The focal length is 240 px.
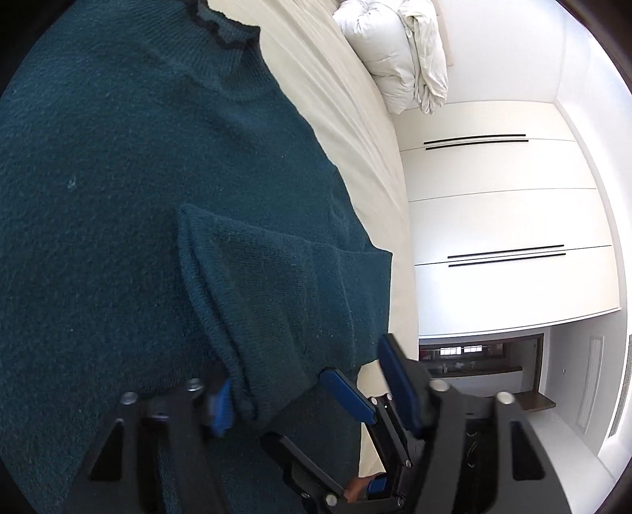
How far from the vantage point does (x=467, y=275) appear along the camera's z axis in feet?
4.82

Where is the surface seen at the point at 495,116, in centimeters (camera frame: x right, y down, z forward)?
(164.9, -142.5, 138.9)

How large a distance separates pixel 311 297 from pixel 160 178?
0.429ft

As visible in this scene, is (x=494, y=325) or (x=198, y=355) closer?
(x=198, y=355)

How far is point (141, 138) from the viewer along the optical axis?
7.8 cm

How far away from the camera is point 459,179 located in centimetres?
157.2

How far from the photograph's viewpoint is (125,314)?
7.3 cm

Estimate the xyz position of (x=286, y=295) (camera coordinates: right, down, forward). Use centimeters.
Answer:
(-1.9, 1.5, 15.2)

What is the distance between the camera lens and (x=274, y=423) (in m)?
0.15

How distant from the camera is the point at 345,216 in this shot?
10.95 inches

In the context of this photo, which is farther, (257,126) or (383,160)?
(383,160)

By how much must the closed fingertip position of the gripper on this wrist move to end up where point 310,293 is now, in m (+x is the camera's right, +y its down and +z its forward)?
(-0.004, -0.019, 0.050)

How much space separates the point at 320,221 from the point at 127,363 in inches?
7.68

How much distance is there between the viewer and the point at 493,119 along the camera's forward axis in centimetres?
140.3

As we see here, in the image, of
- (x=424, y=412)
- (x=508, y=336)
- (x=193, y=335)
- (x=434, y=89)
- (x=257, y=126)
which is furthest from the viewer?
(x=508, y=336)

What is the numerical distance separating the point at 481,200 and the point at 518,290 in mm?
715

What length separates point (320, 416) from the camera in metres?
0.19

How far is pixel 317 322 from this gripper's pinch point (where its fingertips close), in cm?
5.5

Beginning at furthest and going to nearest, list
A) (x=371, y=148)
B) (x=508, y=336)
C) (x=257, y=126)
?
(x=508, y=336), (x=371, y=148), (x=257, y=126)

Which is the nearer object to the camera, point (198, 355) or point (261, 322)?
point (198, 355)

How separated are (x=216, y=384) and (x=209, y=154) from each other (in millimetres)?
119

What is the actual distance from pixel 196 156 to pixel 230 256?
59 millimetres

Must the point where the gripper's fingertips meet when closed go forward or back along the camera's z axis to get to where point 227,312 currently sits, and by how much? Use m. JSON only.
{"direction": "back", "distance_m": 0.025}

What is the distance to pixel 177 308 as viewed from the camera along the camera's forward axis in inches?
3.82

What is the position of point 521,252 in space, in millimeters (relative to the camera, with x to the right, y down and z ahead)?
(1463, -143, 1251)

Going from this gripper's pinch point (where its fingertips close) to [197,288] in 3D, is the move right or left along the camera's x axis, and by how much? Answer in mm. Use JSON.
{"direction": "left", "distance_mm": 54}

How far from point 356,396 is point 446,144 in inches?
86.78
